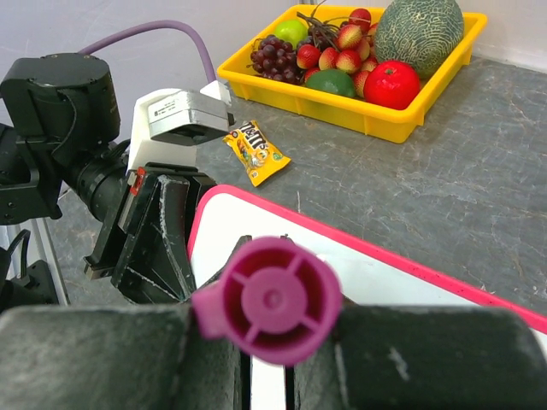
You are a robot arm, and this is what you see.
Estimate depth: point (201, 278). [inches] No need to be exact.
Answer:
9 in
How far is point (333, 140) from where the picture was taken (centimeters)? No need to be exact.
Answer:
50 cm
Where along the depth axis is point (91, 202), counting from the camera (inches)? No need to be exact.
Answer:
10 in
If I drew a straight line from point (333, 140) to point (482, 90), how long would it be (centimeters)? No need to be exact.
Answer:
22 cm
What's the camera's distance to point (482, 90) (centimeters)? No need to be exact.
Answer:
48 cm
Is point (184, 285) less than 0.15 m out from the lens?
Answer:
No
